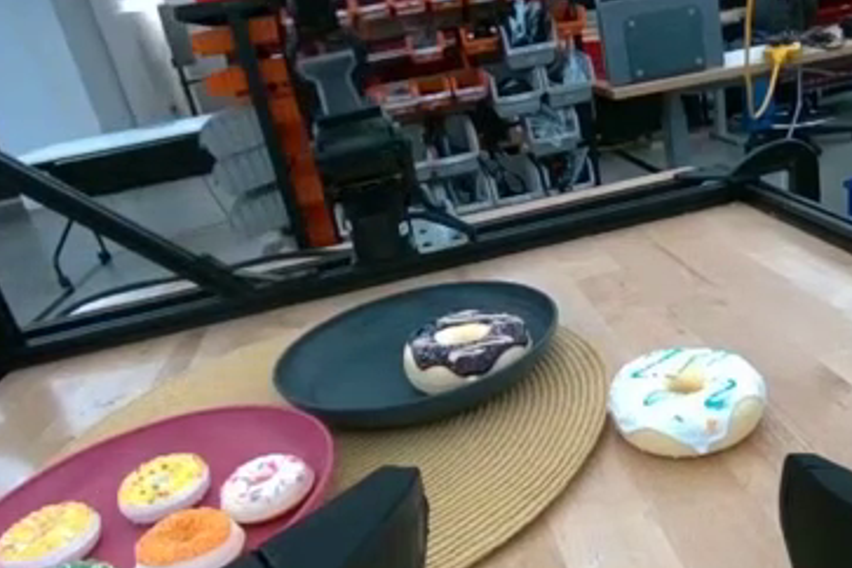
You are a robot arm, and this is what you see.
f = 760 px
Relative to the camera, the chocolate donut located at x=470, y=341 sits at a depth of 46.9cm.
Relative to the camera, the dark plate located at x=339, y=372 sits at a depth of 54.2cm.
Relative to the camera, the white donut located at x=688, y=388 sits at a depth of 39.8cm.
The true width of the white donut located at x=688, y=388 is 7.9cm.
